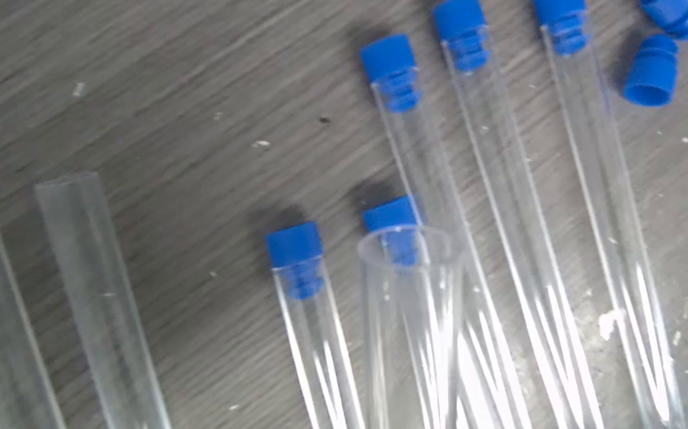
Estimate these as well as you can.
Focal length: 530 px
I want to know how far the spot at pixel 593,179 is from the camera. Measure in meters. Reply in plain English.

Relative to the camera, the spot at pixel 593,179 sits at a depth of 0.176 meters.

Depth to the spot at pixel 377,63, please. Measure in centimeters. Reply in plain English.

The depth of the spot at pixel 377,63 is 16.0 centimeters.

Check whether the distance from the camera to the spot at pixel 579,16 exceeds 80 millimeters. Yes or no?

Yes.

